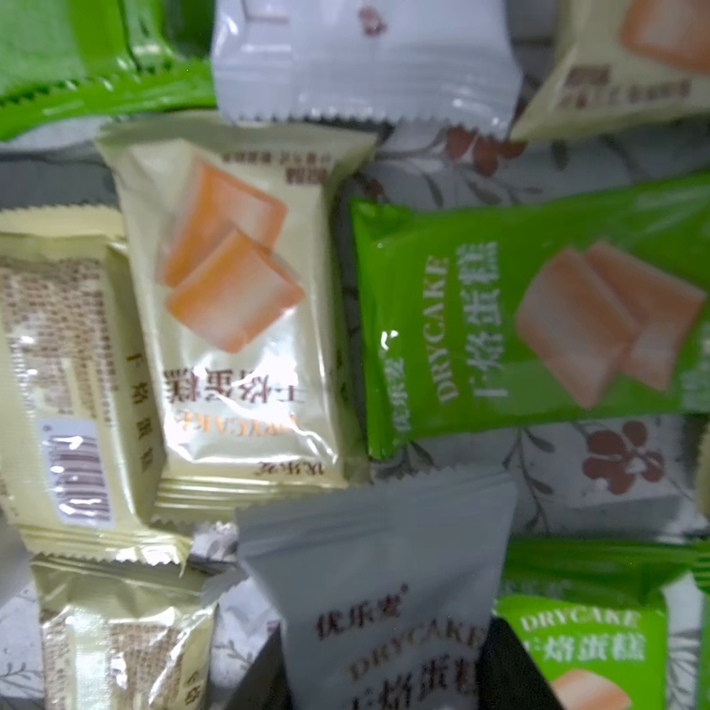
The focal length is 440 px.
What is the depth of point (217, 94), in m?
0.080
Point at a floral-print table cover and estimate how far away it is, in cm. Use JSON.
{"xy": [604, 474], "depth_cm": 11.0}
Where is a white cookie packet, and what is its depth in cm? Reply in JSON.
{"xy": [392, 61], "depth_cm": 7.5}
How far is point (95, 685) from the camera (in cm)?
12.8
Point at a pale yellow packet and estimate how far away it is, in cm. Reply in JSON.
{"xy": [32, 273], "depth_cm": 9.1}
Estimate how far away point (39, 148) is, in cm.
9.9
